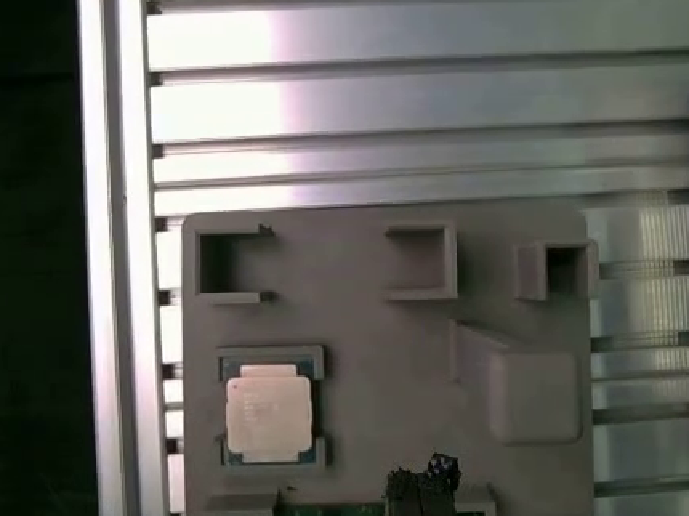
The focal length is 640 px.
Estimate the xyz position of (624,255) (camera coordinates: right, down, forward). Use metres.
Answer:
(0.155, -0.001, 0.344)

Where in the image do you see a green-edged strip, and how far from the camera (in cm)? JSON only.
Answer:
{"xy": [334, 510], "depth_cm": 33.3}

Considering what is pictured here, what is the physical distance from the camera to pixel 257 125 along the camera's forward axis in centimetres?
35.0

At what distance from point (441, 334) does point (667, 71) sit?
19.5 cm

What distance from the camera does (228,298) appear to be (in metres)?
0.303

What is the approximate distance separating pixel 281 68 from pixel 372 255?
0.115 meters

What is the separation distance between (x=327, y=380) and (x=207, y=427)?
68 mm

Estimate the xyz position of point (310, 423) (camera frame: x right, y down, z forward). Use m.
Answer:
(-0.017, 0.084, 0.325)

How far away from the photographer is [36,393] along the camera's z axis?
46.74 inches

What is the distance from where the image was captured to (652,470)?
1.120 feet

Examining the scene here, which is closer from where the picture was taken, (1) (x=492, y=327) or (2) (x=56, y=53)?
(1) (x=492, y=327)

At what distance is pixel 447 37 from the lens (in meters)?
0.348

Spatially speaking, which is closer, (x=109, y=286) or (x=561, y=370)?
(x=561, y=370)

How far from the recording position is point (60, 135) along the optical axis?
1197mm

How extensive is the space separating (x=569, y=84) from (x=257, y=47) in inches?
6.87

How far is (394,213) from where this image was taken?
342 millimetres

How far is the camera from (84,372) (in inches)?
46.65

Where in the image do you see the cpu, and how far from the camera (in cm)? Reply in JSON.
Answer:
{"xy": [268, 415], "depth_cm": 32.5}
